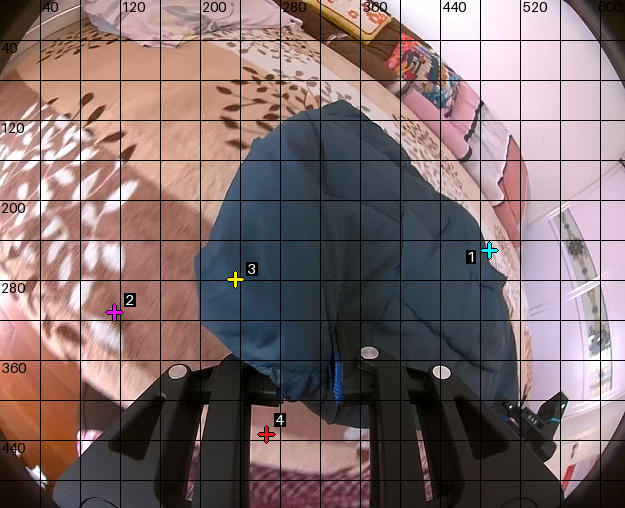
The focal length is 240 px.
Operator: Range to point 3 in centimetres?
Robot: 7.6 cm
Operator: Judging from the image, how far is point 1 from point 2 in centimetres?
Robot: 82.9 cm
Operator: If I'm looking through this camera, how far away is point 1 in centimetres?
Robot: 57.8 cm
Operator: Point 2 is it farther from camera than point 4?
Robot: no
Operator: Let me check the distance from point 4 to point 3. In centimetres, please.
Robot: 15.8 cm
